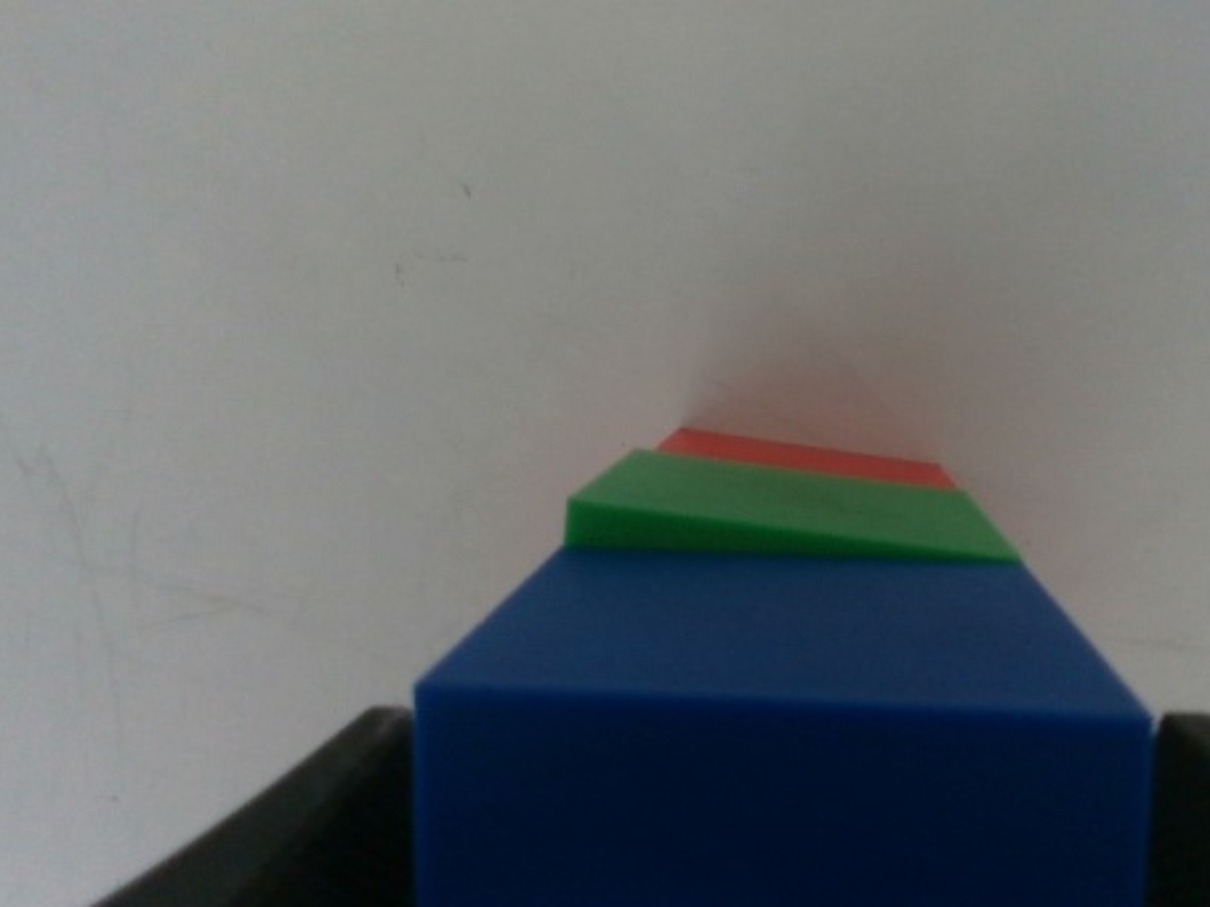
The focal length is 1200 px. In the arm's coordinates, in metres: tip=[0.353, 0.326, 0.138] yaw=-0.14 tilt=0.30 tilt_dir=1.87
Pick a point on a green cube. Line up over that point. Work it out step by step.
Green cube: pixel (791, 512)
Where the gripper would land: (780, 796)
Error right in the picture ~ -0.002 m
Error up in the picture ~ 0.023 m
Picture right, in the arm's axes = (cos(yaw), sin(yaw)) = (cos(-0.14), sin(-0.14)) = (0.990, -0.140)
Picture up, in the arm's axes = (-sin(yaw), cos(yaw)) = (0.140, 0.990)
Move = error right * picture right + error up * picture up = -0.002 * (0.990, -0.140) + 0.023 * (0.140, 0.990) = (0.001, 0.023) m
New position = tip + move = (0.353, 0.326) + (0.001, 0.023) = (0.354, 0.349) m
Length of the move = sqrt(0.001**2 + 0.023**2) = 0.023 m
Lined up before the move (within 0.02 m)? 0.023 >= 0.02, so no
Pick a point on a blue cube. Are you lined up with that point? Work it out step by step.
Blue cube: pixel (777, 772)
Where the gripper would land: (780, 796)
Error right in the picture ~ 0.002 m
Error up in the picture ~ 0.010 m
Picture right, in the arm's axes = (cos(yaw), sin(yaw)) = (cos(-0.14), sin(-0.14)) = (0.990, -0.140)
Picture up, in the arm's axes = (-sin(yaw), cos(yaw)) = (0.140, 0.990)
Move = error right * picture right + error up * picture up = 0.002 * (0.990, -0.140) + 0.010 * (0.140, 0.990) = (0.003, 0.010) m
New position = tip + move = (0.353, 0.326) + (0.003, 0.010) = (0.356, 0.336) m
Length of the move = sqrt(0.003**2 + 0.010**2) = 0.010 m
Lined up (within 0.02 m)? 0.010 < 0.02, so yes
